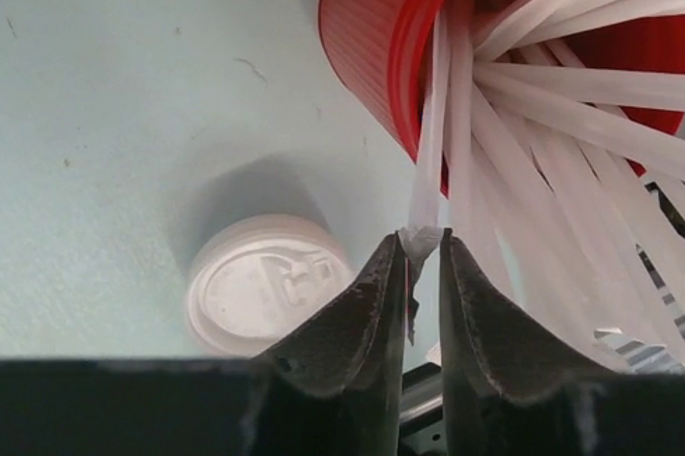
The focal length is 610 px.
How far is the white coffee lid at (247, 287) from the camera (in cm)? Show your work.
Physical size ≈ 8.8 cm
Edges: (193, 328), (324, 230)
Size in the image = √((324 - 193)² + (328 - 230)²) = 164 px
Depth = focal length × physical size / size in the image = 610 × 8.8 / 164 = 32.7 cm
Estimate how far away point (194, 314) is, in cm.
31.9
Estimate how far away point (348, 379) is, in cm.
6.6
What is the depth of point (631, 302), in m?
0.172
